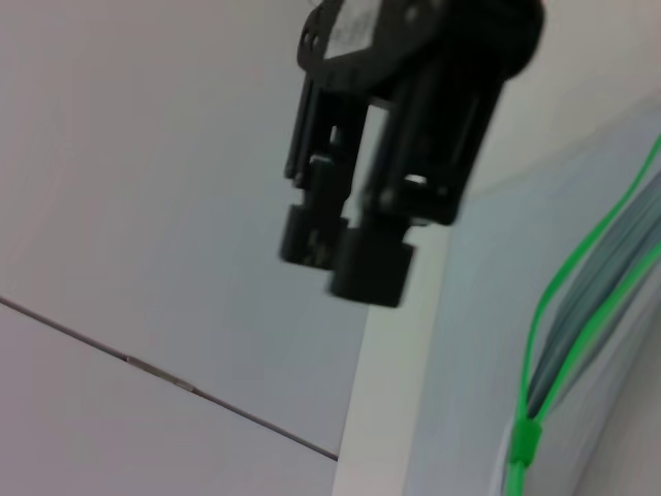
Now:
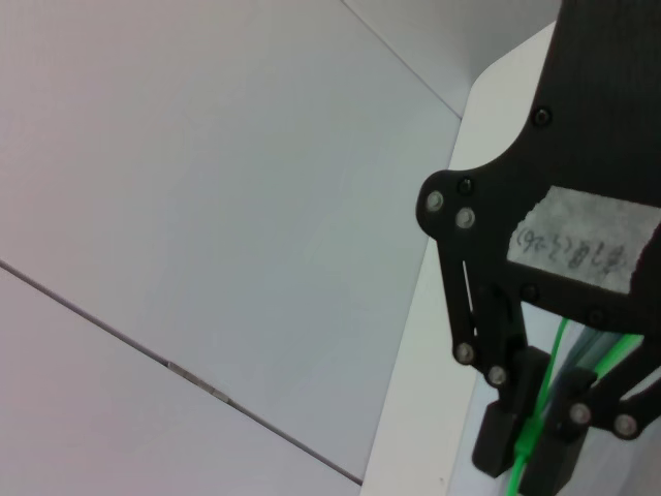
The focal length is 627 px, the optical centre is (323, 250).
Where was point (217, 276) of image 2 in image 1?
[171, 266]
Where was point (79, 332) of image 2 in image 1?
[29, 334]
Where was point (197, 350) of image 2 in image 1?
[156, 342]
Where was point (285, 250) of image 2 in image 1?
[241, 234]
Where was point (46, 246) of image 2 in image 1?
out of view
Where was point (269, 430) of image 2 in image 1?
[238, 415]
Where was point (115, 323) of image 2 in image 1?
[66, 323]
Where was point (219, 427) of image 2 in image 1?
[186, 417]
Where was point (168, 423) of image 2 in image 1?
[132, 417]
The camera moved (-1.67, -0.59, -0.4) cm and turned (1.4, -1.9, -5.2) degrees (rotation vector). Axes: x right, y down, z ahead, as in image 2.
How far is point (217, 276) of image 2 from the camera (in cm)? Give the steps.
Same point in image 1: (171, 266)
Lens distortion: small
Without the rotation = (171, 266) rotated by (-1.4, 1.9, 5.2) degrees = (191, 268)
Shift in x = 191 − 217 = -26 px
Pixels from centre = 191 − 323 = -132 px
Depth = (focal length × move right − pixels from centre × move ahead) / shift = (627 × (-1.67) − (-132) × (-0.4)) / (-26) = (-1047.09 − 52.8) / (-26) = -1099.89 / (-26) = 42.3 cm
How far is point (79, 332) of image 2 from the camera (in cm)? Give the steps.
Same point in image 1: (29, 334)
Lens distortion: small
Without the rotation = (29, 334) rotated by (-1.4, 1.9, 5.2) degrees = (46, 322)
Shift in x = 46 − 79 = -33 px
Pixels from centre = 46 − 323 = -277 px
Depth = (focal length × move right − pixels from centre × move ahead) / shift = (627 × (-1.67) − (-277) × (-0.4)) / (-33) = (-1047.09 − 110.8) / (-33) = -1157.89 / (-33) = 35.1 cm
